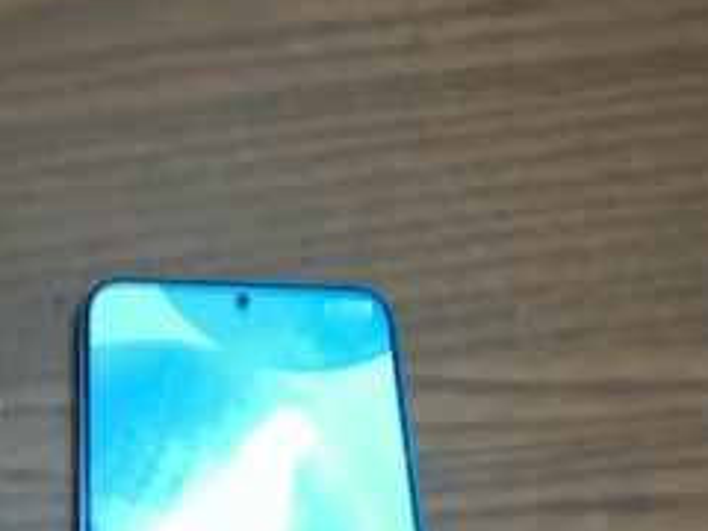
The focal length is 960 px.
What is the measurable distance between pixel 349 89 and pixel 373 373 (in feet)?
0.291

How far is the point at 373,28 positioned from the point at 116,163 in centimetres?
9.2

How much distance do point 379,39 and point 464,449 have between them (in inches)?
4.82

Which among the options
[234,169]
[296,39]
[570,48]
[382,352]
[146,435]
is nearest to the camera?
[146,435]

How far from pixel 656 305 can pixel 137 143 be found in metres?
0.149

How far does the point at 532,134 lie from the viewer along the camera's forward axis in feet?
0.949

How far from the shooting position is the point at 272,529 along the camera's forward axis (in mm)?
202

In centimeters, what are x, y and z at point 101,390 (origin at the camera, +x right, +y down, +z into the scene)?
(-5.5, 2.7, 20.2)

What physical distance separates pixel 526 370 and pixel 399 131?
0.244 ft

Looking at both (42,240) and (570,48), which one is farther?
(570,48)

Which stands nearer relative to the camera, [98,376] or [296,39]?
[98,376]

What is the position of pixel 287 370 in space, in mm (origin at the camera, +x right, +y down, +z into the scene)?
(-16, 24, 219)

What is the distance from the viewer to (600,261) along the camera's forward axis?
0.277 meters

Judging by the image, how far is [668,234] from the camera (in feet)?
0.950

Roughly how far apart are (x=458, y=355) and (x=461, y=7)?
0.116m

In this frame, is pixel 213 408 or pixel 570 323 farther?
pixel 570 323

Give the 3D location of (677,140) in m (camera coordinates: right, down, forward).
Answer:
(0.097, -0.038, 0.308)

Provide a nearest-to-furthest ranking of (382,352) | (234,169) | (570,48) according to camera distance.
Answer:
(382,352) → (234,169) → (570,48)

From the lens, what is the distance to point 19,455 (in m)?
0.197

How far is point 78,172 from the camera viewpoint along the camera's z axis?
23.2 centimetres

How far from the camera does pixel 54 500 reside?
196 mm

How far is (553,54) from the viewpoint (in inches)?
12.07

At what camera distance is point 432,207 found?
265 mm
